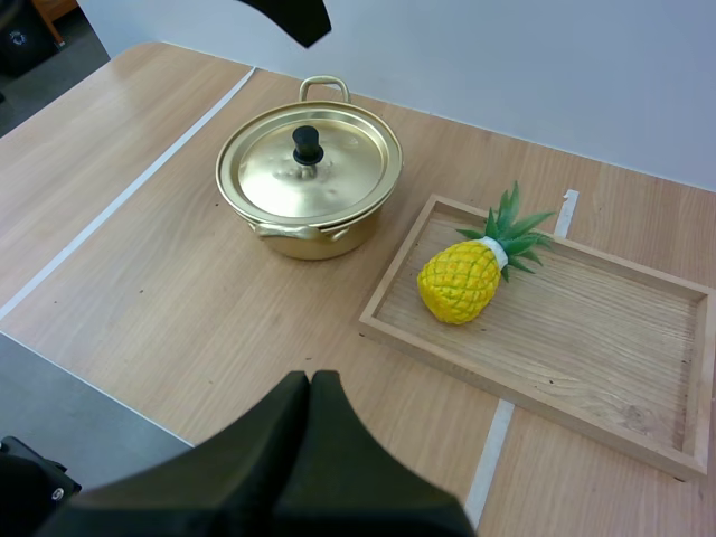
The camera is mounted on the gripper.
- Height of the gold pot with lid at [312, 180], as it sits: 10.1 cm
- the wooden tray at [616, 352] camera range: 35.1 cm
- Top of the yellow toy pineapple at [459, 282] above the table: 6.8 cm
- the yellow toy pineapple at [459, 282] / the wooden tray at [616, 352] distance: 14.9 cm
